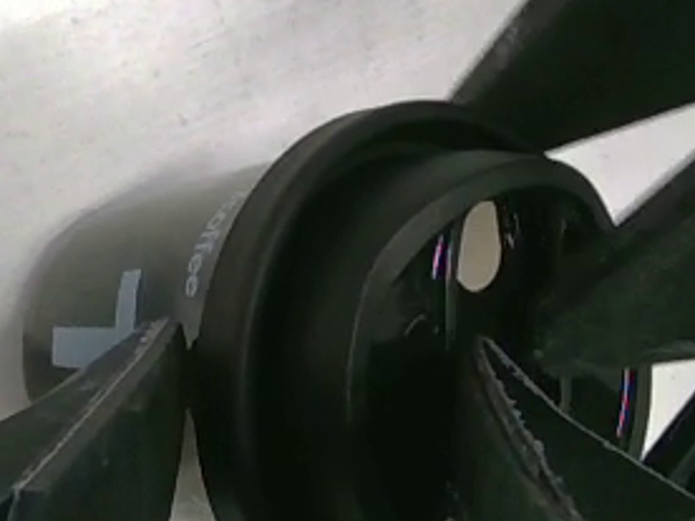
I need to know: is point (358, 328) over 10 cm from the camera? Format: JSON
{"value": true}
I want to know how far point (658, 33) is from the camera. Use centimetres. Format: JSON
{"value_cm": 17.3}
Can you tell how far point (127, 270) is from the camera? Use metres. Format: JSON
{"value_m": 0.182}
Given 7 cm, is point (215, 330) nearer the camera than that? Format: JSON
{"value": false}
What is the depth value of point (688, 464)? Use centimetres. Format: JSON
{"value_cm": 42.7}
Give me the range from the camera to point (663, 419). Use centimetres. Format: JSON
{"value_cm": 41.4}
